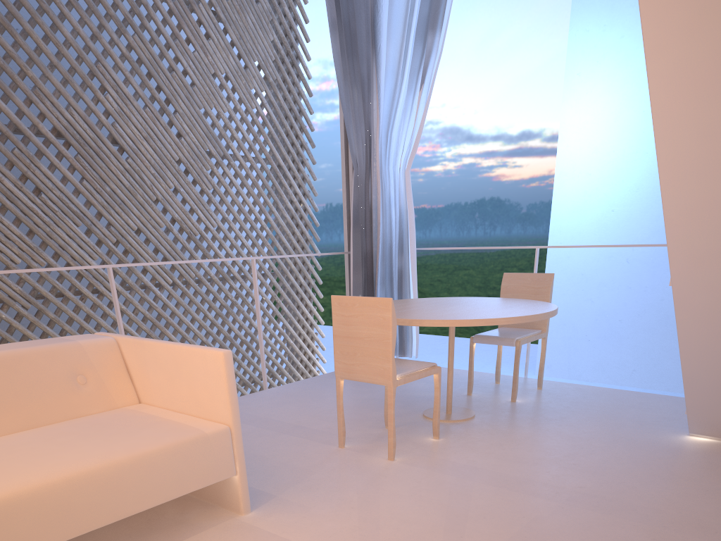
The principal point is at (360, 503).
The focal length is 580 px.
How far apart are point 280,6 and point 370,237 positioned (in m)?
2.99

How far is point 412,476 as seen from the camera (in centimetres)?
143

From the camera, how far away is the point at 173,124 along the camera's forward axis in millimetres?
3528

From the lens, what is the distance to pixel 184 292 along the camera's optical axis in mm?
3837

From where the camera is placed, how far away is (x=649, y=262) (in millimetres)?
7239

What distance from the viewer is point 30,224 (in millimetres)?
2953

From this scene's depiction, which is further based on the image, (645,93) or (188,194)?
(645,93)

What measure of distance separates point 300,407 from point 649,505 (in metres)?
1.21

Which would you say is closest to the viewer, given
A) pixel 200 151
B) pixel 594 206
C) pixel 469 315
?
pixel 469 315

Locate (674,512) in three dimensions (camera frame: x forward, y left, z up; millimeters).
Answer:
(1208, -656, -19)

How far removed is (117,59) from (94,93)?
251mm

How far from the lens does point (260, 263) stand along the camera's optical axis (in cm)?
435

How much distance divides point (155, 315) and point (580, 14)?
6.30 metres

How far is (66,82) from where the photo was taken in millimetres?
3010

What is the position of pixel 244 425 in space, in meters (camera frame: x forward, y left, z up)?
(1.87, 0.37, 0.25)

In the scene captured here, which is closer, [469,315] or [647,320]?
[469,315]

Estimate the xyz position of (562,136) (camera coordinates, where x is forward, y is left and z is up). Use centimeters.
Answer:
(738, -258, 468)

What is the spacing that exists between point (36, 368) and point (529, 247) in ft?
5.88

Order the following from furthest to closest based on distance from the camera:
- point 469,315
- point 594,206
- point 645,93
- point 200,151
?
point 594,206 → point 645,93 → point 200,151 → point 469,315

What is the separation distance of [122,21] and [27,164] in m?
1.08

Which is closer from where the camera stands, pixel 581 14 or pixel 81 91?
pixel 81 91

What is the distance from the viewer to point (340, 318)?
4.85 feet

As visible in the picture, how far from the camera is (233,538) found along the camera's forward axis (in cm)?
116
